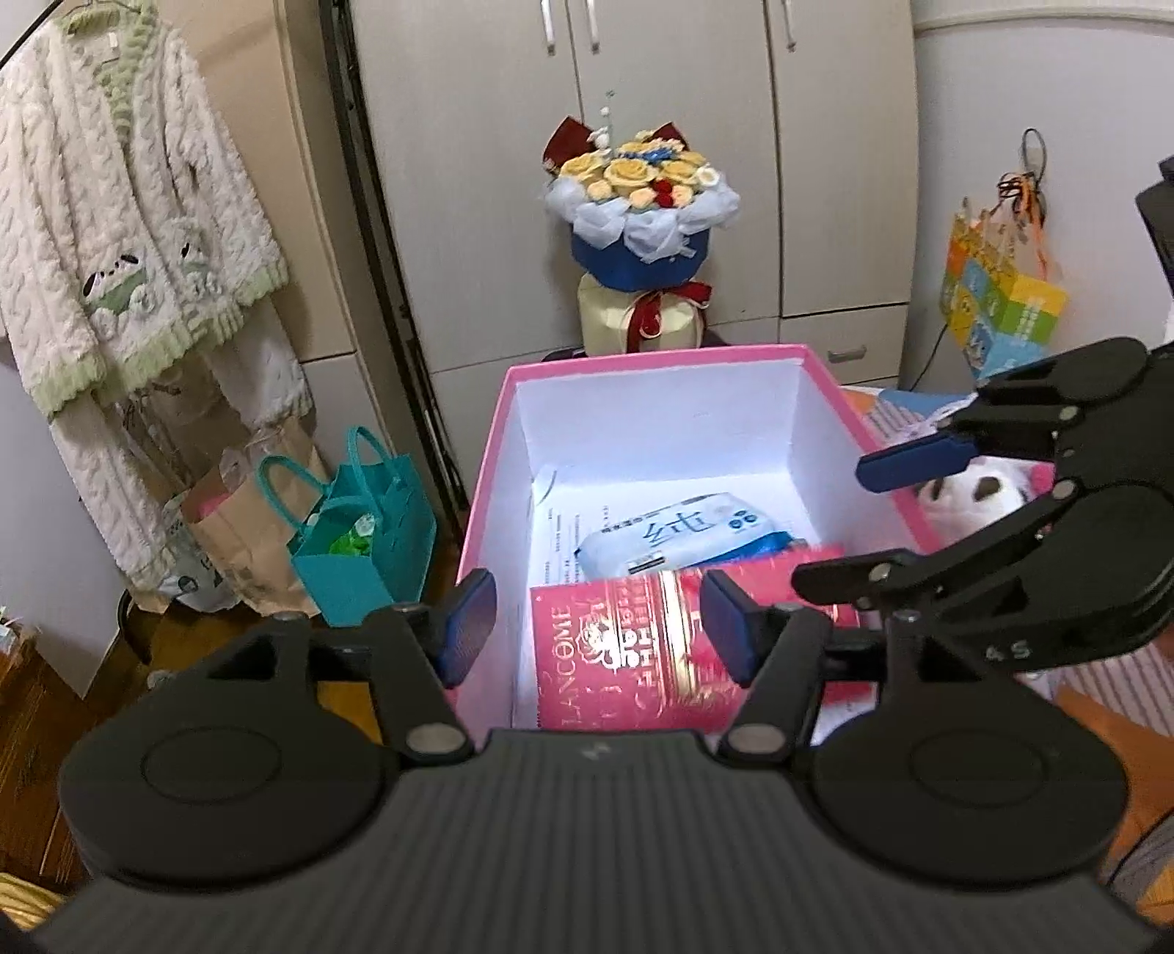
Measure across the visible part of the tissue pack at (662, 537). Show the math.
Real size ≈ 12.5 cm
Opposite edges: (575, 554), (770, 517)
Apparent size = √((770 - 575)² + (554 - 517)²) = 198 px
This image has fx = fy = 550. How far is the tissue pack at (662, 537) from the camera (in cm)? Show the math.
Distance = focal length · real size / apparent size = 550 · 12.5 / 198 = 34.7 cm
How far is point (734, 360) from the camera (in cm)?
36.1
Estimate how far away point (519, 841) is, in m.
0.044
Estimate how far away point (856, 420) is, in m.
0.285
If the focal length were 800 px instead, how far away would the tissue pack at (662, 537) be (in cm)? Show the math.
Distance = focal length · real size / apparent size = 800 · 12.5 / 198 = 50.5 cm
